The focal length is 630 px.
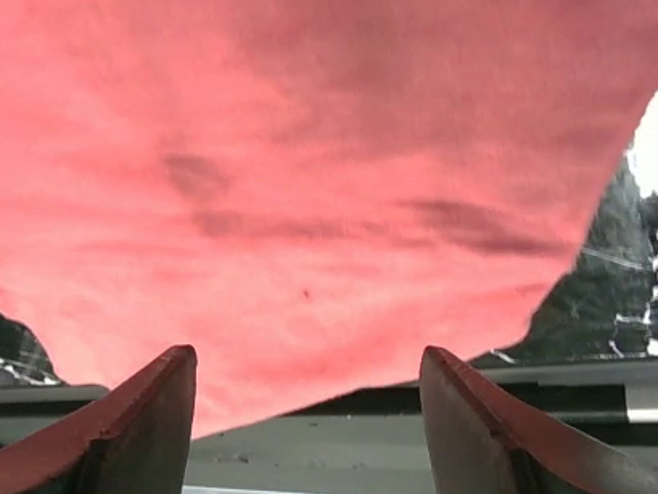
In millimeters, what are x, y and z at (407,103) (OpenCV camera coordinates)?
(17, -31, 138)

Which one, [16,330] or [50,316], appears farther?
[16,330]

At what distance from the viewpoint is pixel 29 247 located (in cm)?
21.1

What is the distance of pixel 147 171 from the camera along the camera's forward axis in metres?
0.17

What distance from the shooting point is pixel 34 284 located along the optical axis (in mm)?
233

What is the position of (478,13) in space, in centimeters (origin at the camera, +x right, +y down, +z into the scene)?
(2.7, -4.3, 11.8)

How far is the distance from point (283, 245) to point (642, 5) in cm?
11.1

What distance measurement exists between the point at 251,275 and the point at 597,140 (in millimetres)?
111

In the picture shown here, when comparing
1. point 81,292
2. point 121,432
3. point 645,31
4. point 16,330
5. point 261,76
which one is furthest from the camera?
point 16,330

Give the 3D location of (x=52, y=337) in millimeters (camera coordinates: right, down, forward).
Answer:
(-119, 39, 265)

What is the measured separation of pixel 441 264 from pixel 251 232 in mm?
56

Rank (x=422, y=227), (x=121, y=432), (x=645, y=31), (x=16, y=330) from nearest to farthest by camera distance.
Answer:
1. (x=121, y=432)
2. (x=645, y=31)
3. (x=422, y=227)
4. (x=16, y=330)

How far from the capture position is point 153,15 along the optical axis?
131 mm

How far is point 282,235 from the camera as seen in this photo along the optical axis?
0.609 ft

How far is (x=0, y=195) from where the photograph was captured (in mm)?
190

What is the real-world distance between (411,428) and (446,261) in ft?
0.44

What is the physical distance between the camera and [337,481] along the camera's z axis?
1.233 ft

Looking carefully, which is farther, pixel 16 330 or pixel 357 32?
pixel 16 330

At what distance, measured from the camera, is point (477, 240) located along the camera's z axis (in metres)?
0.17

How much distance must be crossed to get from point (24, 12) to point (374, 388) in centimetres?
21.1

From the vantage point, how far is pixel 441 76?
0.430 ft

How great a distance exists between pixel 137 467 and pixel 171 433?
0.02 metres

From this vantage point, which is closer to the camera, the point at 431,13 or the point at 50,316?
the point at 431,13
